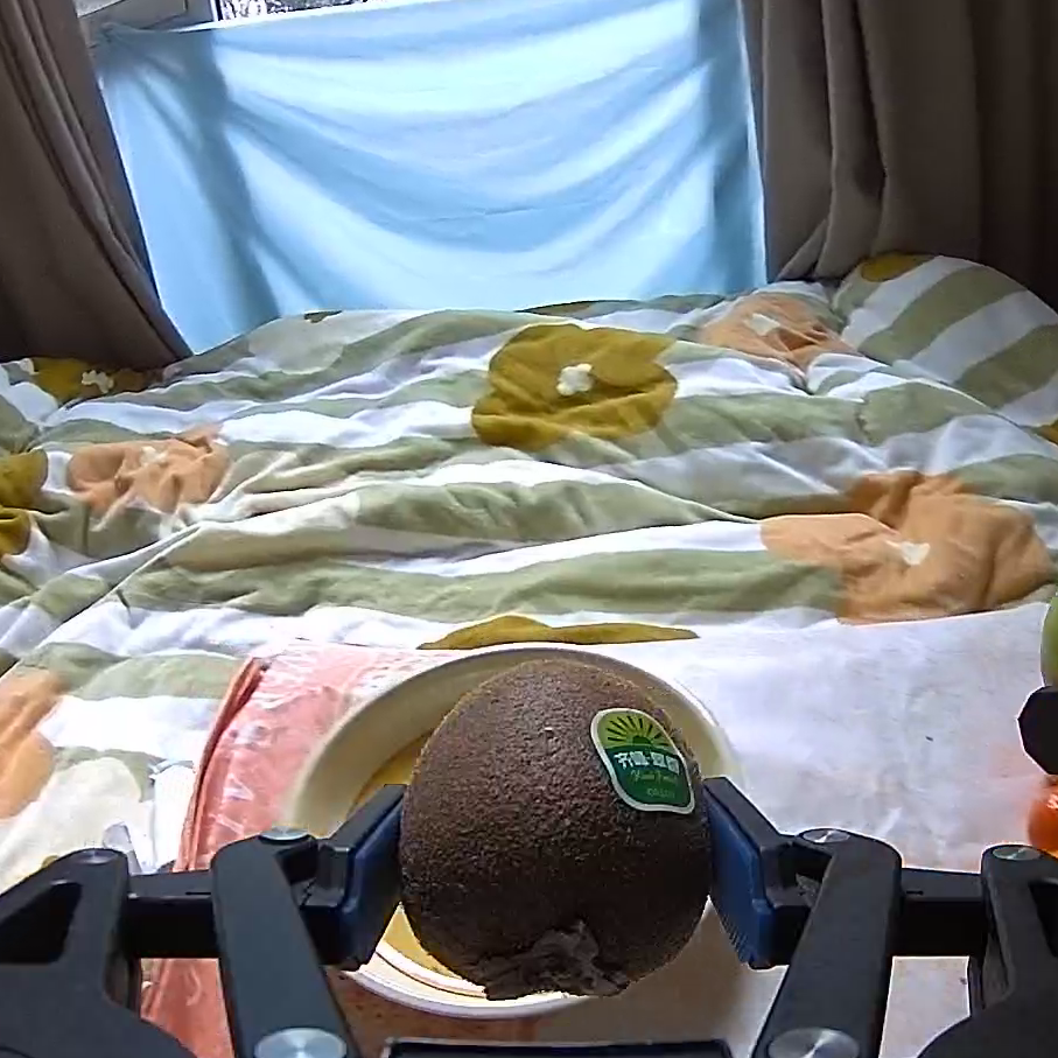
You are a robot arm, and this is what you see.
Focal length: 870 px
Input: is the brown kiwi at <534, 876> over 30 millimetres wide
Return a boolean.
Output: true
